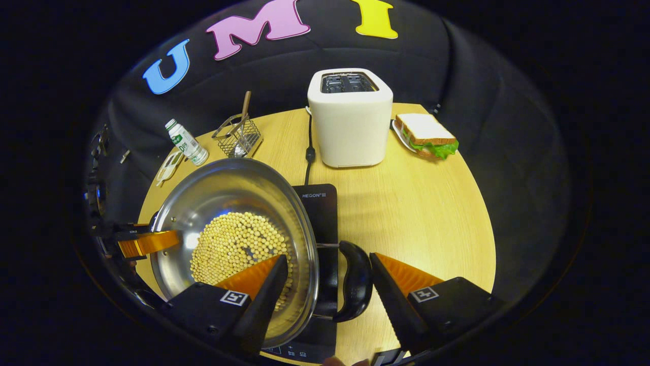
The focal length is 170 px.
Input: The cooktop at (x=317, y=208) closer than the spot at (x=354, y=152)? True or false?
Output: True.
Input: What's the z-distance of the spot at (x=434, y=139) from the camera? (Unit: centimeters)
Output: Looks like 26.0cm.
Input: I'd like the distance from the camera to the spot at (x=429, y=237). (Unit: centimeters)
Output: Somewhere near 21.0cm.
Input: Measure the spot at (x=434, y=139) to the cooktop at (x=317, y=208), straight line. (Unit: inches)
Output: I'd say 10.7in.
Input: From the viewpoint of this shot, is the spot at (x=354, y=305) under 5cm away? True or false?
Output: False.
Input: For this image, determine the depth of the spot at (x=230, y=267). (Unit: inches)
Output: I'd say 7.1in.
